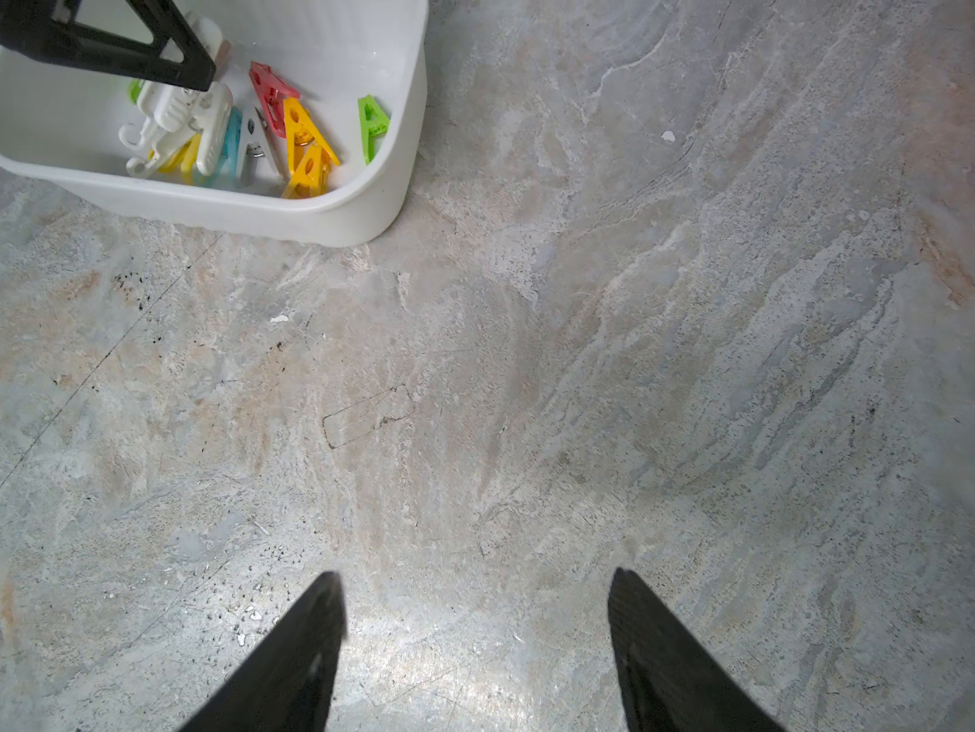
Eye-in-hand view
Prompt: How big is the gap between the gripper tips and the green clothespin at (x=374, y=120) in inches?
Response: 11in

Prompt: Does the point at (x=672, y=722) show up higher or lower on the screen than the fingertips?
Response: lower

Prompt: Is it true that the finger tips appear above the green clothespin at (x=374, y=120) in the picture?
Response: no

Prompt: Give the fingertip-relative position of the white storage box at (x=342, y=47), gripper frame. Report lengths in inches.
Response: left: 4in; up: 6in; forward: 12in

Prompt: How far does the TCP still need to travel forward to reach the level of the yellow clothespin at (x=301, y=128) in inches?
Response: 10in

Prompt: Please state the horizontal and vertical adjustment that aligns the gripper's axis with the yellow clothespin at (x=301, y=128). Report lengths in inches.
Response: left: 4in; up: 4in

